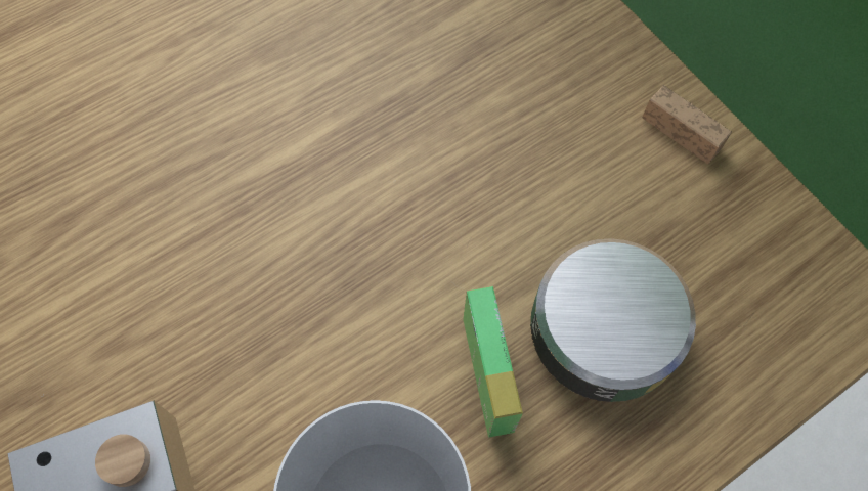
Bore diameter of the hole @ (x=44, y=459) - 7 millimetres
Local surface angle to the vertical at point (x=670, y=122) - 1 degree
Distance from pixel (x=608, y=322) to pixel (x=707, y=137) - 142 millimetres
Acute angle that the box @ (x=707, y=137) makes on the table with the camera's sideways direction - 42 degrees
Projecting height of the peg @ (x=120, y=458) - 9 millimetres
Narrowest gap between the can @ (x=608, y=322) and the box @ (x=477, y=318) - 21 millimetres
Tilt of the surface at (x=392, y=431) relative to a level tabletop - 82 degrees
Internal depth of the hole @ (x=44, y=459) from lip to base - 14 millimetres
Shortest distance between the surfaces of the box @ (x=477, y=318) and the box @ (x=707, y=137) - 166 millimetres
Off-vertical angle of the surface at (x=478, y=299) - 90 degrees
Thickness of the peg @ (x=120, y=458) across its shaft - 23 millimetres
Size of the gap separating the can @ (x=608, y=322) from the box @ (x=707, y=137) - 87 millimetres
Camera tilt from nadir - 24 degrees
